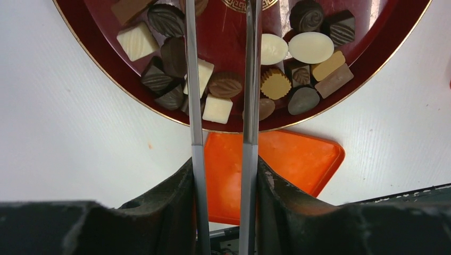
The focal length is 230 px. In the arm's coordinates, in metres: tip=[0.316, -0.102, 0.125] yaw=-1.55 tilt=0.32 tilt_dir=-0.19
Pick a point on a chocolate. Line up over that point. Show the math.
Chocolate: at (307, 13)
Going straight down, the gripper lands at: (219, 95)
Offset right in the image: about 0.076 m
Offset up in the image: about 0.074 m
Image right, in the arm's axes = (cos(yaw), sin(yaw)) = (cos(-1.55), sin(-1.55)) = (0.021, -1.000)
Image up, in the arm's axes = (-sin(yaw), cos(yaw)) = (1.000, 0.021)
Move = offset right * image right + offset up * image up = 0.076 * (0.021, -1.000) + 0.074 * (1.000, 0.021) = (0.076, -0.074) m
New position = tip + move = (0.316, -0.102) + (0.076, -0.074) = (0.392, -0.176) m
Length of the move = sqrt(0.076^2 + (-0.074)^2) = 0.106 m
Lined up already (within 0.02 m)? 0.106 >= 0.02, so no
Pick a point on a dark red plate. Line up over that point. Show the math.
Dark red plate: at (387, 18)
Going straight down, the gripper lands at: (219, 95)
Offset right in the image: about 0.159 m
Offset up in the image: about 0.068 m
Image right, in the arm's axes = (cos(yaw), sin(yaw)) = (cos(-1.55), sin(-1.55)) = (0.021, -1.000)
Image up, in the arm's axes = (-sin(yaw), cos(yaw)) = (1.000, 0.021)
Move = offset right * image right + offset up * image up = 0.159 * (0.021, -1.000) + 0.068 * (1.000, 0.021) = (0.071, -0.158) m
New position = tip + move = (0.316, -0.102) + (0.071, -0.158) = (0.387, -0.260) m
Length of the move = sqrt(0.071^2 + (-0.158)^2) = 0.173 m
Lined up already (within 0.02 m)? 0.173 >= 0.02, so no
